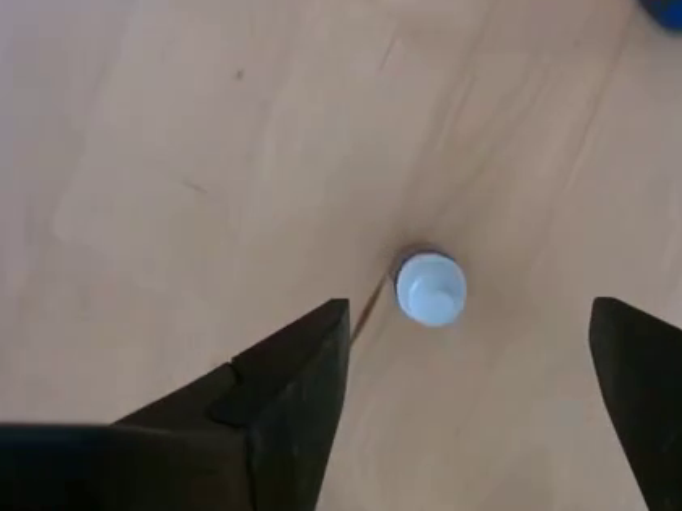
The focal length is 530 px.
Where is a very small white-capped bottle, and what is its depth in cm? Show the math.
Position in the image: (428, 286)
Endpoints: (430, 252), (430, 325)
Span in pixels = 325 - 252 = 73 px
Real span: about 1.9 cm
Depth = focal length * real span / span in pixels = 530 * 1.9 / 73 = 13.8 cm
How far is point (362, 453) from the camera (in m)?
0.168
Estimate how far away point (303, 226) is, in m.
0.160
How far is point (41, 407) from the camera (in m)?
0.156
